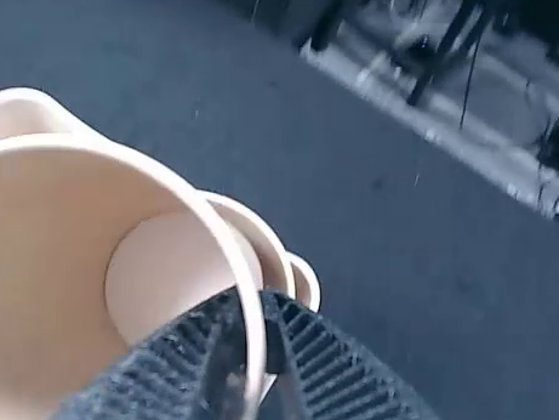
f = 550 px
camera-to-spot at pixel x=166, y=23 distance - 417 millimetres
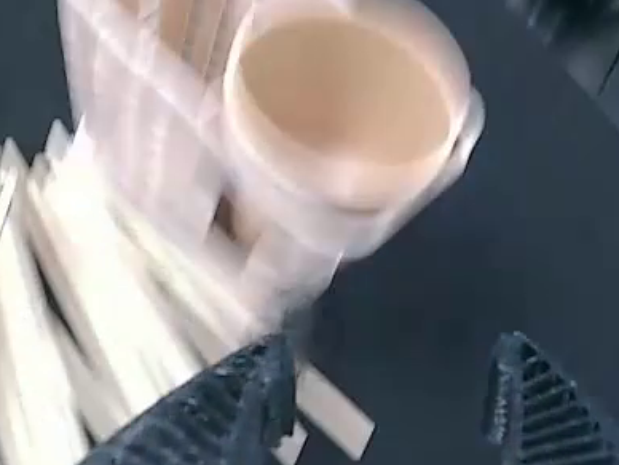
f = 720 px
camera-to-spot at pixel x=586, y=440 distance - 101 millimetres
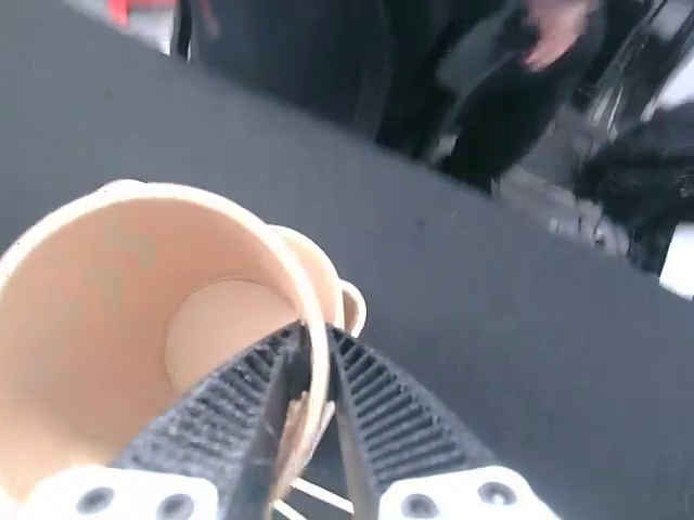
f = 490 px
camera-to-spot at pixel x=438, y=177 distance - 438 millimetres
